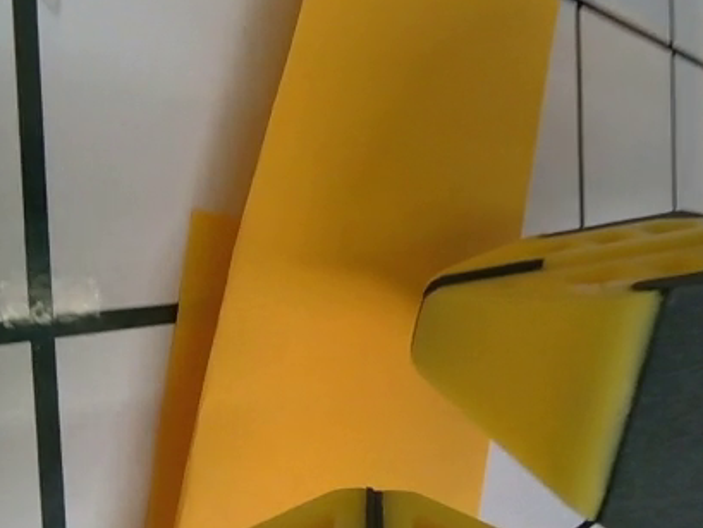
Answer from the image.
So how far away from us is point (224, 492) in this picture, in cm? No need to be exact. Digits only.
14
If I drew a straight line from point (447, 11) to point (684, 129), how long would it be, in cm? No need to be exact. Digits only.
20
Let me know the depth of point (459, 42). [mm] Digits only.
193
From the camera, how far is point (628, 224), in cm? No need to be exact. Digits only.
14
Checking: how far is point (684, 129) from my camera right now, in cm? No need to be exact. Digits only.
34
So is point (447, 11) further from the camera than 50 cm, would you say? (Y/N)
N
